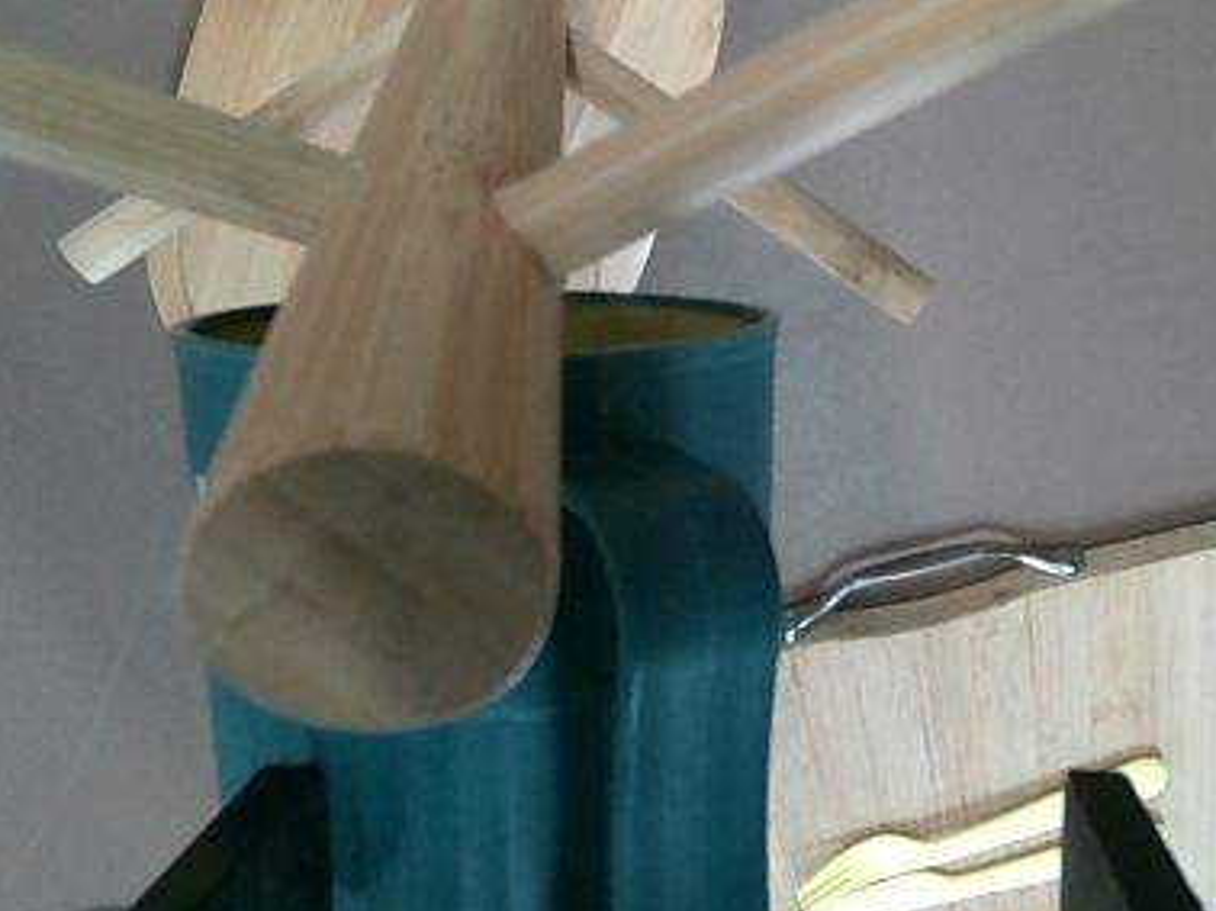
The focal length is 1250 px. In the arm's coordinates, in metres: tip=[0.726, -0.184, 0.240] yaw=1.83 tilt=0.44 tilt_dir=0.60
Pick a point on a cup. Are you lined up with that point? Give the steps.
Cup: pixel (426, 809)
Spot straight below the gripper: (694, 842)
Error right in the picture ≈ -0.029 m
Error up in the picture ≈ 0.026 m
Picture right, in the arm's axes = (cos(yaw), sin(yaw)) = (cos(1.83), sin(1.83)) = (-0.256, 0.967)
Picture up, in the arm's axes = (-sin(yaw), cos(yaw)) = (-0.967, -0.256)
Move = error right × picture right + error up × picture up = -0.029 × (-0.256, 0.967) + 0.026 × (-0.967, -0.256) = (-0.018, -0.035) m
Goal = tip + move = (0.726, -0.184) + (-0.018, -0.035) = (0.708, -0.219) m
Length of the move = √((-0.018)² + (-0.035)²) = 0.039 m
Lined up (within 0.02 m)? 0.039 ≥ 0.02, so no
